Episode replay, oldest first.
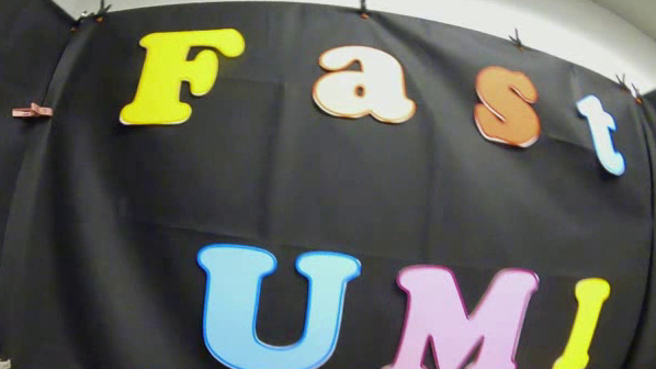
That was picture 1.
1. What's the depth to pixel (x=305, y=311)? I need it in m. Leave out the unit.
0.661
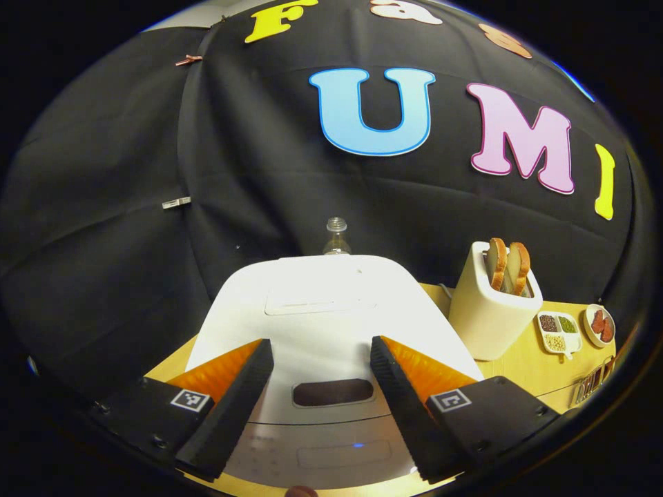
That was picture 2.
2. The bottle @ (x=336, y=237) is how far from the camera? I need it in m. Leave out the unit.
0.450
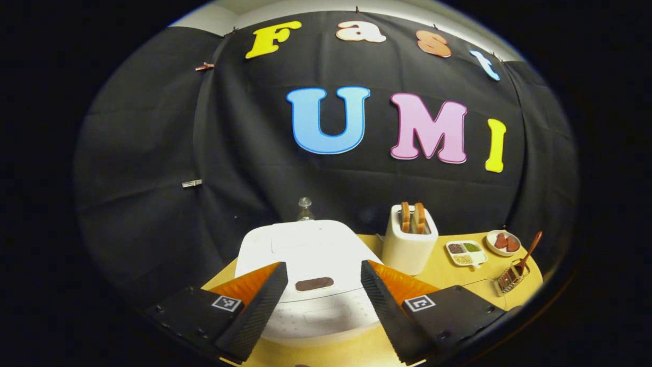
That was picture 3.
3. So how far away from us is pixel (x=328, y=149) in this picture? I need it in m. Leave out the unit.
0.639
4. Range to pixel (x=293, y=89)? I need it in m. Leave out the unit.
0.585
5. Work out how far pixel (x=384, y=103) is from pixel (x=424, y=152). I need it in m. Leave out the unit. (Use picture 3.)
0.263
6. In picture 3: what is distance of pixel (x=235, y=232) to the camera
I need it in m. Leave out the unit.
0.815
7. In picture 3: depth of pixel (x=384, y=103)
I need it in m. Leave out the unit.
0.557
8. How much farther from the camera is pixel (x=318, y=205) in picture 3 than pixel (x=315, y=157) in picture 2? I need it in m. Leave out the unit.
0.171
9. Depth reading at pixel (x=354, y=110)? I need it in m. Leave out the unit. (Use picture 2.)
0.447
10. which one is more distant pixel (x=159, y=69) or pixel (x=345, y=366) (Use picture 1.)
pixel (x=159, y=69)
